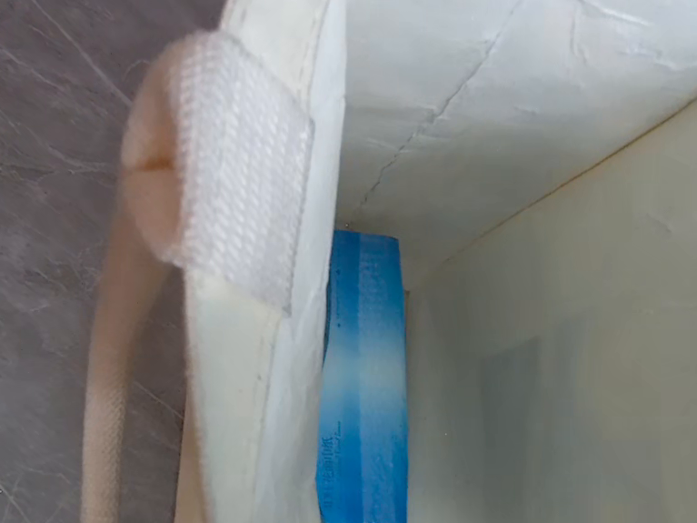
In this picture, how far from the camera is the spot at <34, 381>, in centimeters? Round it. Don't use digits.

thirty-two centimetres

depth from camera for the spot at <396, 513>
[centimeters] Round it. Don't use digits.

thirty-one centimetres

How far is the spot at <458, 159> from me, looking through this camera, in centimeters? Round it. Don't use digits.

twenty-six centimetres

Let me know the depth of the spot at <440, 16>. [centimeters] Round it. Don't use digits.

nineteen centimetres

How far back from the lens is the spot at <308, 113>, in centimeters? Round it. Don't use digits.

twelve centimetres

Determine whether the spot at <595, 135> is located at a distance greater than 38 centimetres from the camera. (yes/no)

no

distance from camera to the spot at <281, 152>, in centimeters? Round it. Don't use digits.

eleven centimetres

